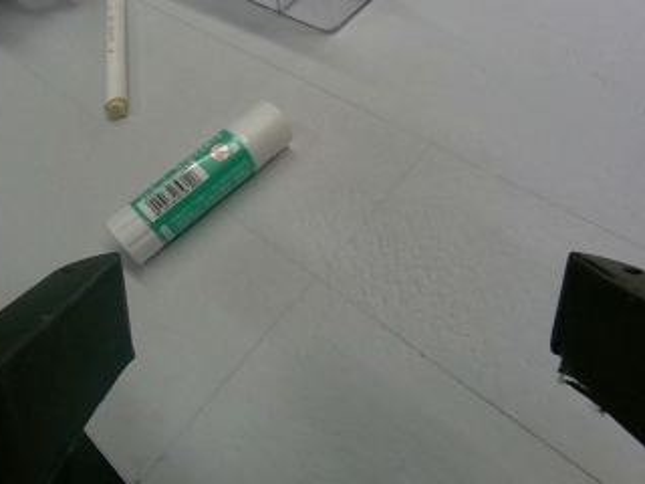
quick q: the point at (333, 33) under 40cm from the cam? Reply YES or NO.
YES

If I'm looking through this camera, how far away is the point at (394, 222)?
About 20.6cm

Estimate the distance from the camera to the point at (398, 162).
About 22.2cm

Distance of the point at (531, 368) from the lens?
About 17.2cm

